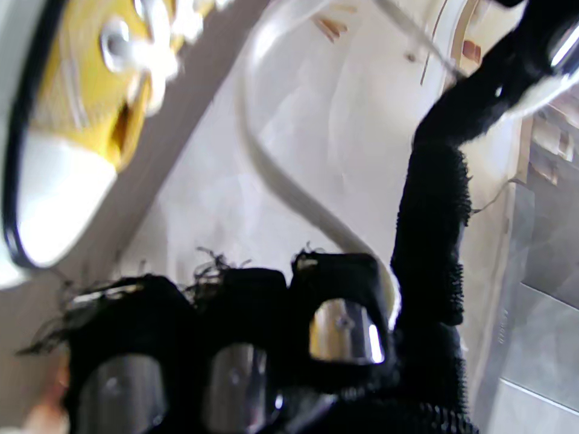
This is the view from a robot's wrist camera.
- Guess how far the spot at (335, 278) is from the lens. A rough figure will do.
- 8 centimeters.
- Guess how far the spot at (295, 377) is from the lens. A rough figure will do.
- 8 centimeters.
- Guess how far the spot at (116, 385) is from the lens. A rough figure will do.
- 7 centimeters.
- Guess how far the spot at (247, 348) is from the lens. A rough figure will do.
- 7 centimeters.
- Guess how far the spot at (327, 312) is from the lens. A rough figure will do.
- 8 centimeters.
- Guess how far the spot at (199, 154) is from the lens. A rough figure will do.
- 46 centimeters.
- If I'm looking through this camera, how far away is the spot at (312, 34)? A rough figure will do.
- 52 centimeters.
- How far off is the spot at (199, 154) from the spot at (327, 312)? A rough figure will do.
- 42 centimeters.
